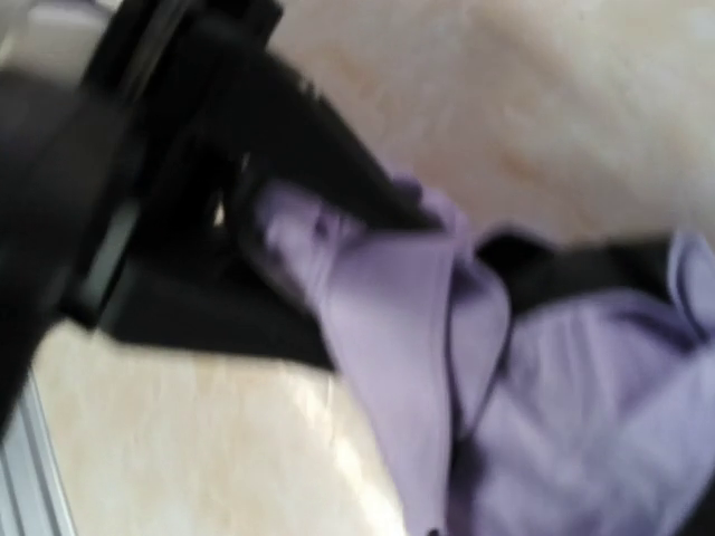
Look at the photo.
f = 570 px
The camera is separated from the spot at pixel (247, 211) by 154 millimeters.
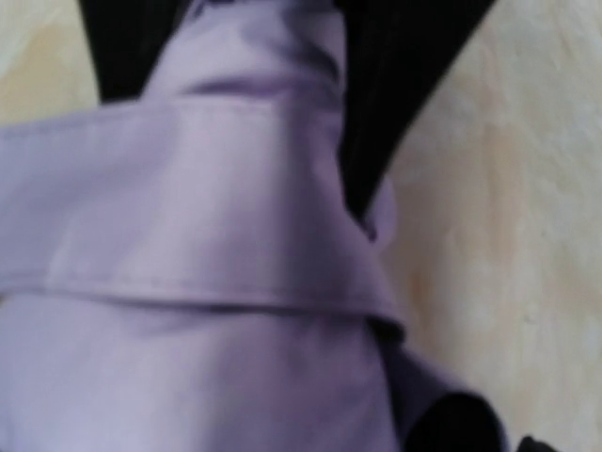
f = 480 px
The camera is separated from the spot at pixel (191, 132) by 66 millimeters.
